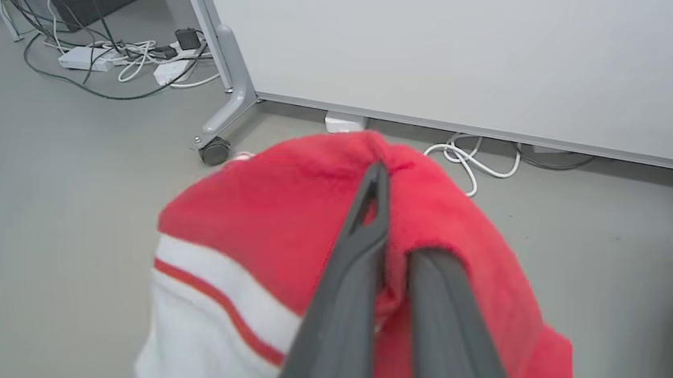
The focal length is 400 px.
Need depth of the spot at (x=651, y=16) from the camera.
It's about 0.447 m away.
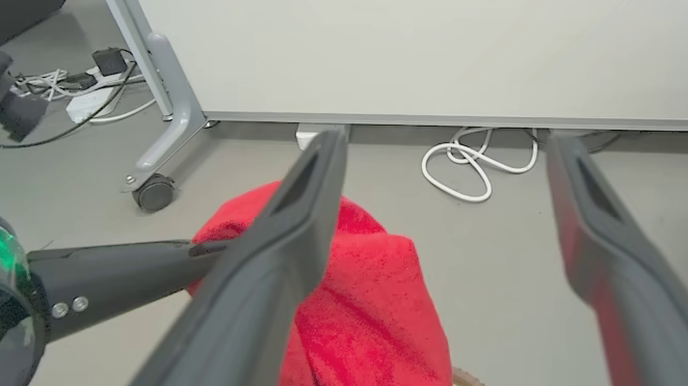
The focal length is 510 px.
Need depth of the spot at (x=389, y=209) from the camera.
It's about 0.790 m away.
